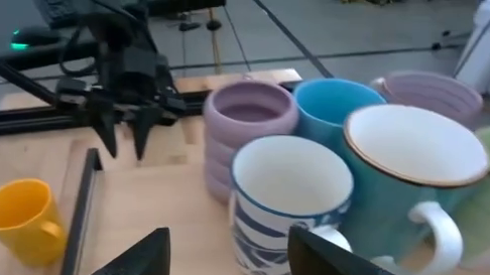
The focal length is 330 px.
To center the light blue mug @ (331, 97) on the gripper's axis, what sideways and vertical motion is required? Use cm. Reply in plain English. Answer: 12.4 centimeters to the right and 2.0 centimeters up, then it's aligned.
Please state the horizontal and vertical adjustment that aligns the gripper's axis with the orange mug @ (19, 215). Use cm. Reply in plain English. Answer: In the gripper's frame, pointing the fingers straight at the orange mug @ (19, 215) calls for a shift of 26.6 centimeters to the left and 14.6 centimeters down.
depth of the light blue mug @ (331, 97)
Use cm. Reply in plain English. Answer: 34.2 centimeters from the camera.
